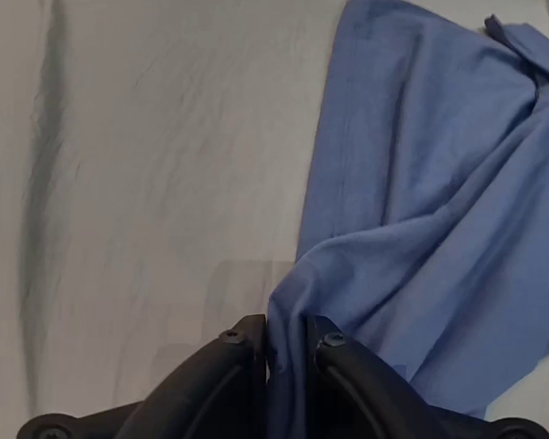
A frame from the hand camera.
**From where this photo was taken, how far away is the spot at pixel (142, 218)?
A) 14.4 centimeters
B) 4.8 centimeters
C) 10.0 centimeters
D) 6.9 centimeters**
A)

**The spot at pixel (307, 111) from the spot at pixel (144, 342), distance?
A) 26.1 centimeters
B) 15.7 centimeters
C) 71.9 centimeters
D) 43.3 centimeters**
B)

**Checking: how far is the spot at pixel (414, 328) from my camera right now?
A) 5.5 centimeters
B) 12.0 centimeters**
B)

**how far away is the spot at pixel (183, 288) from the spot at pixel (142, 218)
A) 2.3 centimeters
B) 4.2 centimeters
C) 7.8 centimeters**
B)

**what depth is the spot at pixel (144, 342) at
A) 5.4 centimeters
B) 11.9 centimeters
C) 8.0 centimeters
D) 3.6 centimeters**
B)

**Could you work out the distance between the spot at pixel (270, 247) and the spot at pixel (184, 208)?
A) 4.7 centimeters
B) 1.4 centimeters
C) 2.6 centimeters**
A)

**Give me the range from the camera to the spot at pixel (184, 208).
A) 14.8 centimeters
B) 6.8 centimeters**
A)

